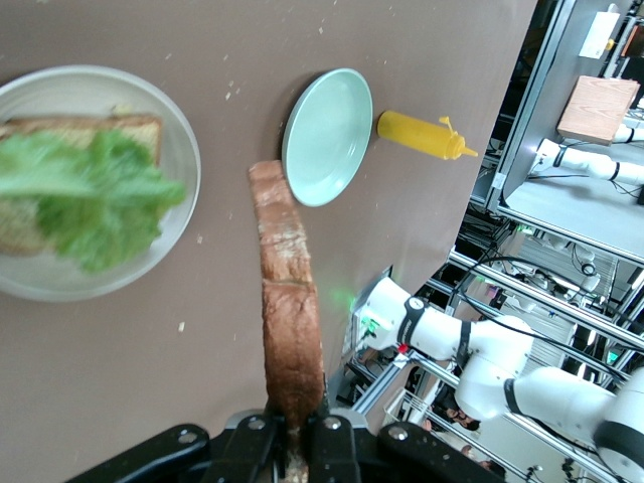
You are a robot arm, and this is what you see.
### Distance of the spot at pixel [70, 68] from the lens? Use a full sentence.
The spot at pixel [70, 68] sits 274 mm from the camera.

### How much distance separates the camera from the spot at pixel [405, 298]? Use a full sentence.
The photo places the spot at pixel [405, 298] at a depth of 989 mm.

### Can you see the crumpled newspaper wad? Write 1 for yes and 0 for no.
0

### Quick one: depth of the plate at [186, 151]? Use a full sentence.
From the viewpoint of this photo, the plate at [186, 151] is 380 mm away.

